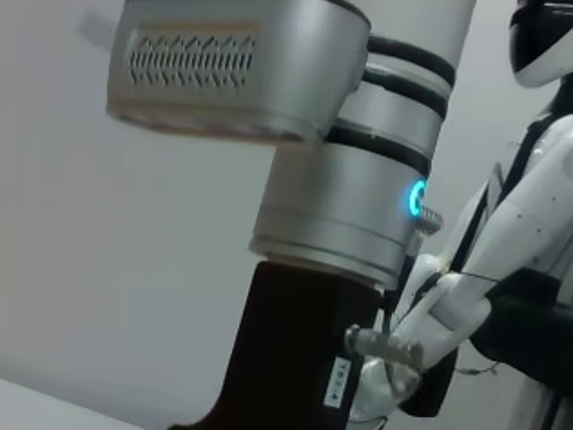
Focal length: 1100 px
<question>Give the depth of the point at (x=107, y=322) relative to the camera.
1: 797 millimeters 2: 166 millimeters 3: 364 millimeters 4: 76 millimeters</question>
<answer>1</answer>
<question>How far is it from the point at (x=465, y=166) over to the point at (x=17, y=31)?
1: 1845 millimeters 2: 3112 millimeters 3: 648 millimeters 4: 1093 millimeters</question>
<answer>1</answer>
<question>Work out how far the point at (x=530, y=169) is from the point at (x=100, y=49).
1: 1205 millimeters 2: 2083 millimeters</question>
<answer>1</answer>
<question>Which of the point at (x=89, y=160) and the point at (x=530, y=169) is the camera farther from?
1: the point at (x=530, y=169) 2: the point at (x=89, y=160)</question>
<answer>1</answer>
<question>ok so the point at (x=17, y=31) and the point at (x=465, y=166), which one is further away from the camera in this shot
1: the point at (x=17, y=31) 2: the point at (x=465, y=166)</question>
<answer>2</answer>
